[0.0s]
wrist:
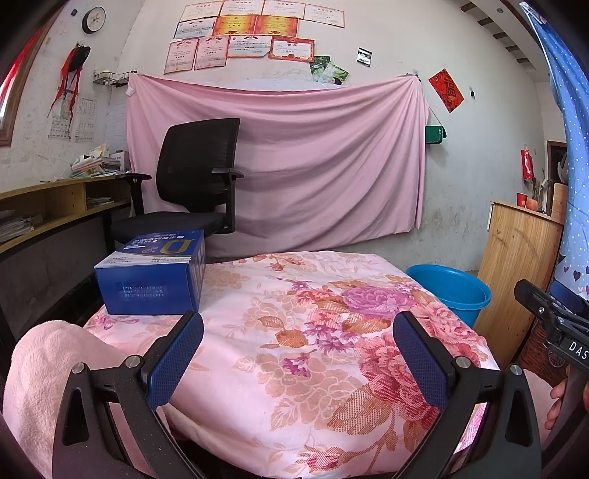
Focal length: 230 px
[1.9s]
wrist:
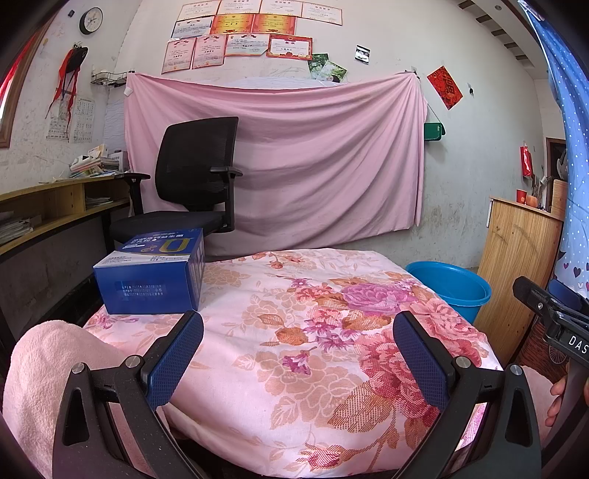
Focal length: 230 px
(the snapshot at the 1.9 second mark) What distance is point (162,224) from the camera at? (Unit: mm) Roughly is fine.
750 mm.

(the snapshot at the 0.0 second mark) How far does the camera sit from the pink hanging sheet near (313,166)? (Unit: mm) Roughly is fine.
1208 mm.

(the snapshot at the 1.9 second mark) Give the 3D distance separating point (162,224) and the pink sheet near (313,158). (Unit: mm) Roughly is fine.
854 mm.

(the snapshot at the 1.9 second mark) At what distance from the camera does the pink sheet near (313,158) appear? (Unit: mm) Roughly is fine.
1193 mm.

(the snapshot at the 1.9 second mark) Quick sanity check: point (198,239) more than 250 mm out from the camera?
Yep.

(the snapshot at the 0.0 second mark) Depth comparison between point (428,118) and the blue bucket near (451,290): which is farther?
Point (428,118).

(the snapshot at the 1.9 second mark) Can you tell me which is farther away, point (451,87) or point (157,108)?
Point (451,87).

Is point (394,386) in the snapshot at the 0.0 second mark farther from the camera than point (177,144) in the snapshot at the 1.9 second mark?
Nope.

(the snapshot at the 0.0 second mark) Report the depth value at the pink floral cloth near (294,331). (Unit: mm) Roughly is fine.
252 mm.

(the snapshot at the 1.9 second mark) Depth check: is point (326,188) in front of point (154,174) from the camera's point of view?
Nope.

